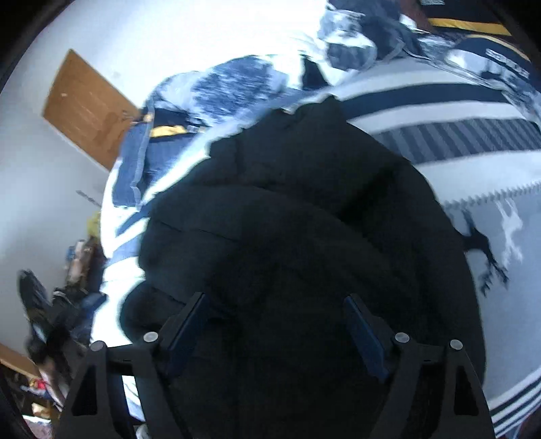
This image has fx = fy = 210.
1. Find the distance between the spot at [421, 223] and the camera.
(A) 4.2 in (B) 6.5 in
B
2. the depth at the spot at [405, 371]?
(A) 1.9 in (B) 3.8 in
A
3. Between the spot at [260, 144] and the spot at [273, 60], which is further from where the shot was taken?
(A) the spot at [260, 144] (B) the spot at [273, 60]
B
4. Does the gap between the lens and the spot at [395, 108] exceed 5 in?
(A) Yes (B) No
A
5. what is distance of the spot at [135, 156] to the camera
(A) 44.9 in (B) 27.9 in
B
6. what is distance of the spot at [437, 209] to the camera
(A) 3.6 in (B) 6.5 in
B
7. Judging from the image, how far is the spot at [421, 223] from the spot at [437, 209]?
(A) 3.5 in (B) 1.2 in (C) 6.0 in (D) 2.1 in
B
